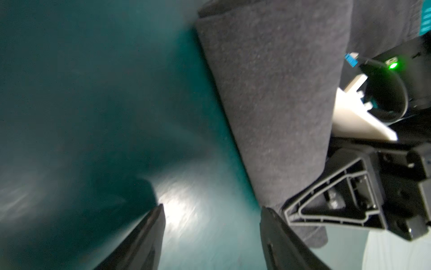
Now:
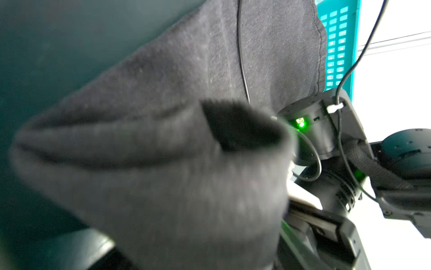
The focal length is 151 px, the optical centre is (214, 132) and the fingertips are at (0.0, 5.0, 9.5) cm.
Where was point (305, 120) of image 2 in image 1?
[400, 58]
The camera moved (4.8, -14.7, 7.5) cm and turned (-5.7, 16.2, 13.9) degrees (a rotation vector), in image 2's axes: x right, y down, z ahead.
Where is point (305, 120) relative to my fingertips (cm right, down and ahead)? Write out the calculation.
In image 1: (400, 58)
Lens distortion: small
With the camera's turn undone = (400, 58) rotated by (5.7, -16.2, -13.9) degrees = (307, 27)
Parallax in y = 27 - 120 = -93 px
Pixels from centre = 27 - 132 = -105 px
Depth = (focal length * move down - pixels from centre * move ahead) / parallax = (151 * (-14.7) - (-105) * 7.5) / (-93) = (-2219.7 - (-787.5)) / (-93) = -1432.2 / (-93) = 15.4 cm
Right of the camera = (x - centre x) * depth / focal length = (305 - 214) * 15.4 / 151 = 9.3 cm
Down from the camera = (y - centre y) * depth / focal length = (120 - 132) * 15.4 / 151 = -1.2 cm
From the fingertips = (right, down, depth) - fingertips = (9.3, -1.2, 15.4) - (0.0, 5.0, 9.5) = (9.3, -6.2, 5.9) cm
Between the fingers? no
